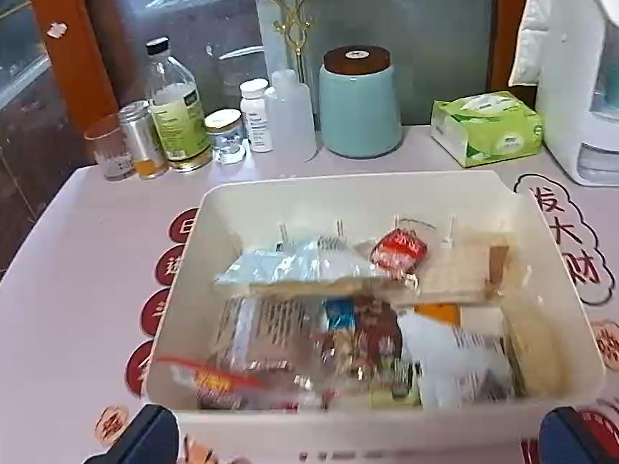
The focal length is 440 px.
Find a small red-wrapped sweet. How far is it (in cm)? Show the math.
Pixel: (397, 250)
Opposite edges: (381, 237), (417, 267)
Size in pixels = √((417 - 381)² + (267 - 237)²) = 47 px
Actual size ≈ 4.3 cm
Depth = focal length × actual size / size in pixels = 440 × 4.3 / 47 = 40.3 cm
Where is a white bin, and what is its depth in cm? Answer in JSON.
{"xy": [378, 435], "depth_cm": 28.5}
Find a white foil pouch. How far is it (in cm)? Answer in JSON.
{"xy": [453, 357], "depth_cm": 30.7}
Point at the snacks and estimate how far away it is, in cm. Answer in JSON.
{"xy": [357, 332], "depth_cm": 35.0}
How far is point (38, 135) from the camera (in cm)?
136.2
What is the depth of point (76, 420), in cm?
34.8
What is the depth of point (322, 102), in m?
0.55
